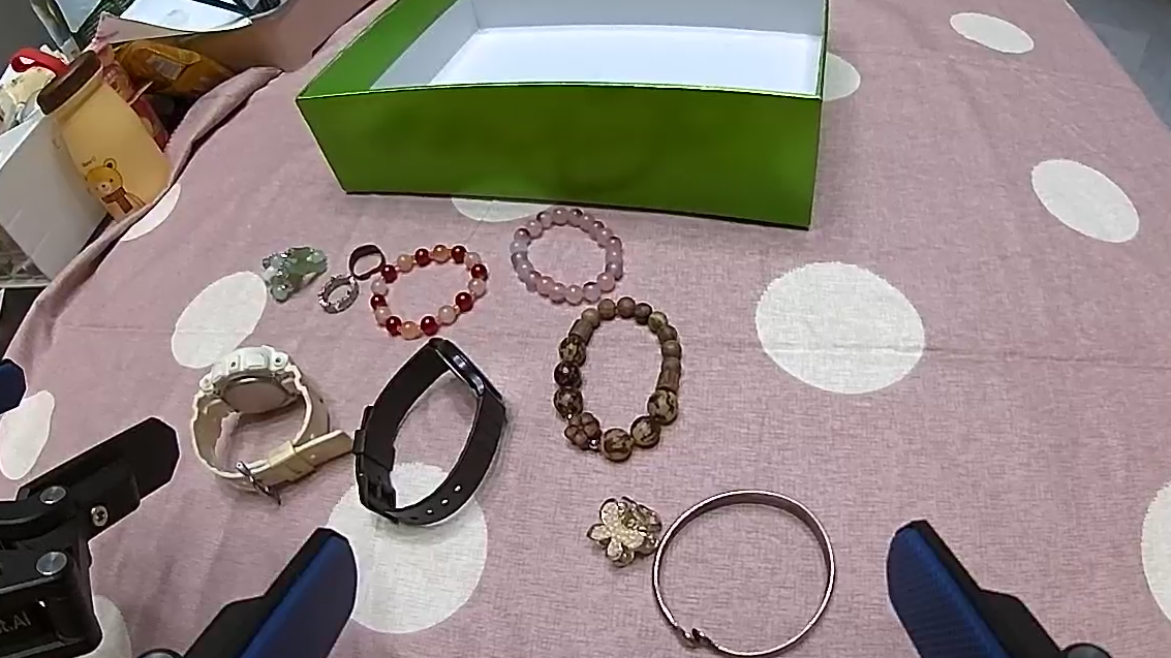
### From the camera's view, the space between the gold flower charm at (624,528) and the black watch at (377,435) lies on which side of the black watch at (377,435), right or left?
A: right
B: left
A: right

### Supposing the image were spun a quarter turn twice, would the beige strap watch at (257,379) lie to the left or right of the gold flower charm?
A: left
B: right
B: right

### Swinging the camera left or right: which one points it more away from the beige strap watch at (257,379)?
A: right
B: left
A: right

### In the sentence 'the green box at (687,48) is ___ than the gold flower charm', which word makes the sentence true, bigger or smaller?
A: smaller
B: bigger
B: bigger

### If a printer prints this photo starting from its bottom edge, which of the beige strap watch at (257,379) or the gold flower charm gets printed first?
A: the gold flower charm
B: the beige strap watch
A: the gold flower charm

